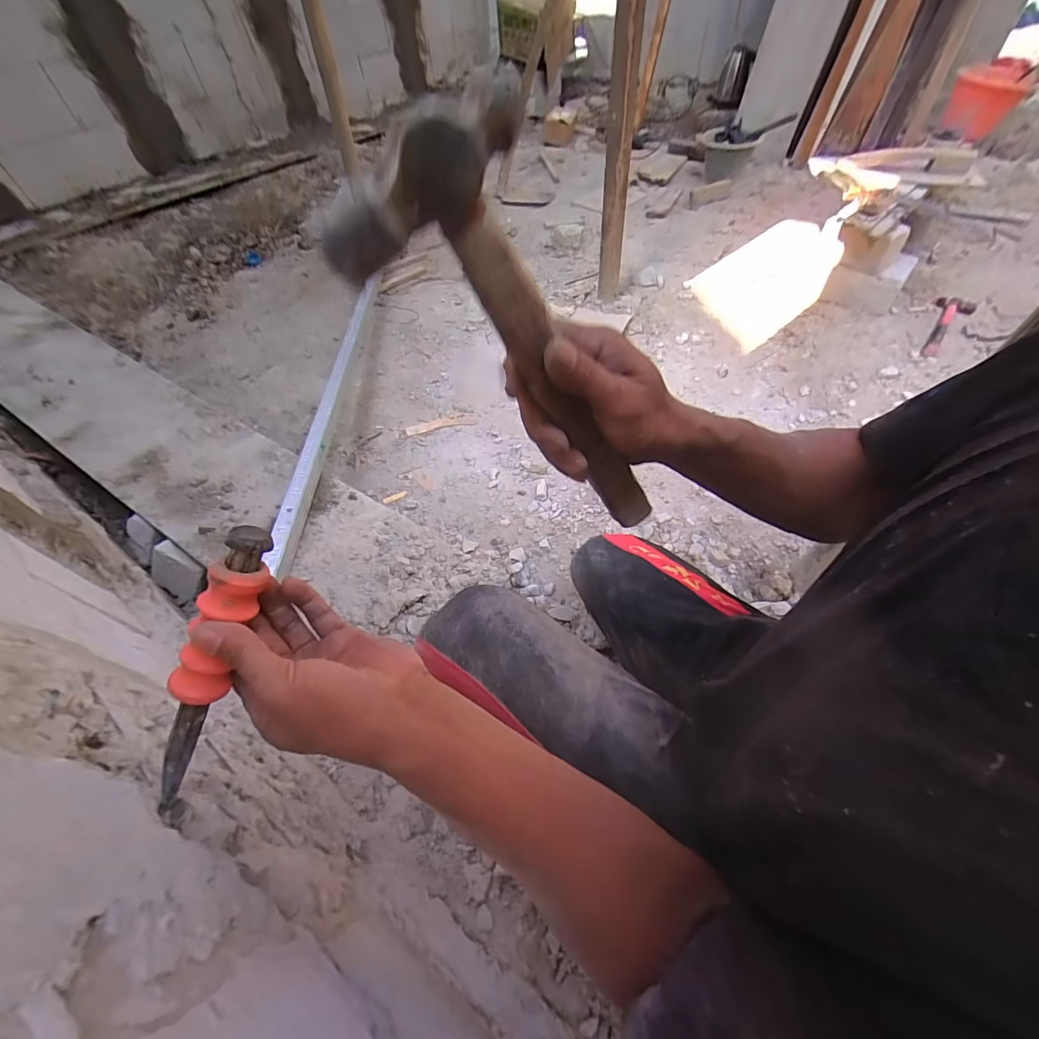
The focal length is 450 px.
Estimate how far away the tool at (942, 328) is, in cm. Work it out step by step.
Opposite edges: (969, 302), (921, 356)
Actual span parallel to the image plane ≈ 21.3 cm
Span in the image = sqrt((969 - 921)^2 + (356 - 302)^2) = 72 px
Depth = focal length * actual span / span in the image = 450 * 21.3 / 72 = 133.1 cm
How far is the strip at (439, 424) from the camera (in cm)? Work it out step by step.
Opposite edges: (404, 432), (474, 417)
Actual span parallel to the image plane ≈ 19.6 cm
Span in the image = sqrt((474 - 404)^2 + (432 - 417)^2) = 72 px
Depth = focal length * actual span / span in the image = 450 * 19.6 / 72 = 122.5 cm
